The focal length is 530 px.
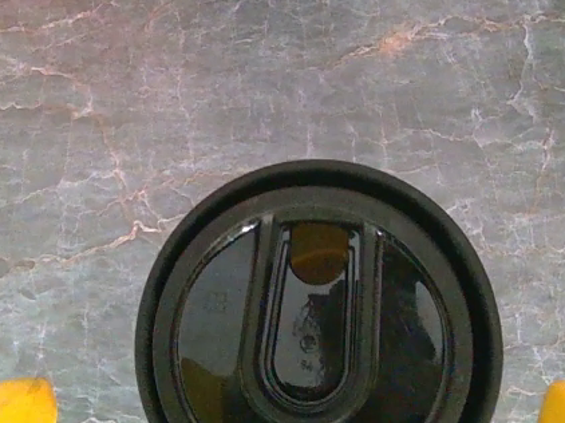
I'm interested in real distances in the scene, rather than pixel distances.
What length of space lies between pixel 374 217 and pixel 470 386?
1.76 inches

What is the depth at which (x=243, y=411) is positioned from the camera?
11.5cm

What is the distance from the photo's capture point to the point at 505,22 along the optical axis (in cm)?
24.3

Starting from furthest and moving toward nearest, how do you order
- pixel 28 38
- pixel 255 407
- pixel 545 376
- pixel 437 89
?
pixel 28 38, pixel 437 89, pixel 545 376, pixel 255 407

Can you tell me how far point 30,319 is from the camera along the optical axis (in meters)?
0.253

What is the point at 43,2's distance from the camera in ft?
0.919

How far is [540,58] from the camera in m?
0.238

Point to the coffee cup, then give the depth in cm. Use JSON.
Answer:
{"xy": [319, 342], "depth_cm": 11.7}

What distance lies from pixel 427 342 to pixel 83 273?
19.0cm

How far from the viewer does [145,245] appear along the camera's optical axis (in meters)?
0.251

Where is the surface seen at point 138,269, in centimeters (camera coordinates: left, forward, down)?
(6.8, 24.9, 2.8)

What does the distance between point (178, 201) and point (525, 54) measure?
177 mm

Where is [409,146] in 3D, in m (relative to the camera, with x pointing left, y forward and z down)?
(-0.059, 0.241, -0.030)

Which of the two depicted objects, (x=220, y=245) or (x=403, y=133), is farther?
(x=403, y=133)

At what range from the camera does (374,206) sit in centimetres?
11.5

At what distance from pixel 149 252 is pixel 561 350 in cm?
18.9

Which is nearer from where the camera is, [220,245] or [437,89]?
[220,245]

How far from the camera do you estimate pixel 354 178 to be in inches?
5.14
